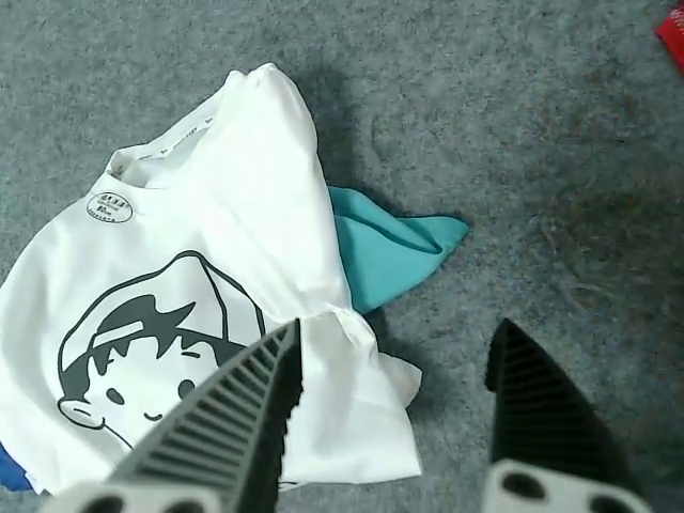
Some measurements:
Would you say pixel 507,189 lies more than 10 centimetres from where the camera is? yes
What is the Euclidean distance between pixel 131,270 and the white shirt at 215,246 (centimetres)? around 5.1 centimetres
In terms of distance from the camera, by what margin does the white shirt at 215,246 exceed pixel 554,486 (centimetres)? around 21.2 centimetres
